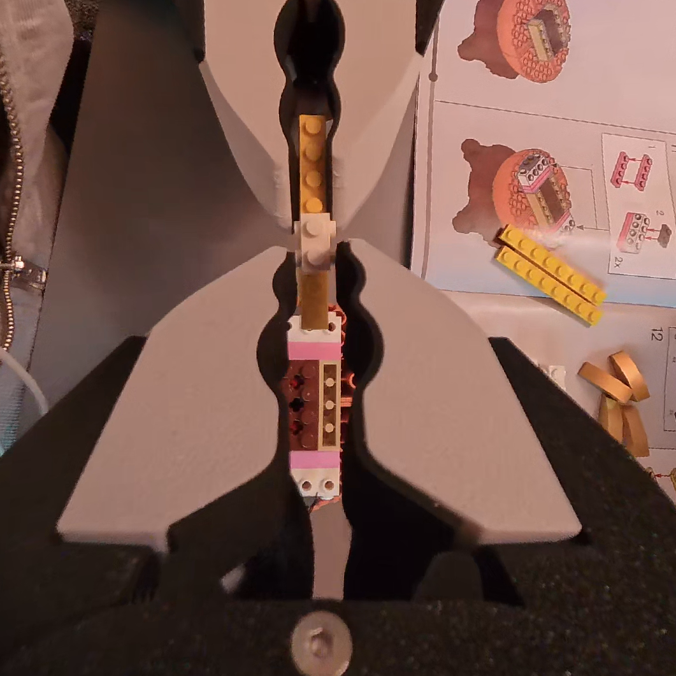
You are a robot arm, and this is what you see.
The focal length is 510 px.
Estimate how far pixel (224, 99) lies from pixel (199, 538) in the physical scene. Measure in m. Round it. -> Approx. 0.12 m
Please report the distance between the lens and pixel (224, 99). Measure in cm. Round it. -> Approx. 14 cm
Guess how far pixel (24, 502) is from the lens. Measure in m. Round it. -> Approx. 0.07 m
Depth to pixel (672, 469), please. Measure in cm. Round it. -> Approx. 28 cm
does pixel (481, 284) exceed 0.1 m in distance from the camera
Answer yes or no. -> Yes
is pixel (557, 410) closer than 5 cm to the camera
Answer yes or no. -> No
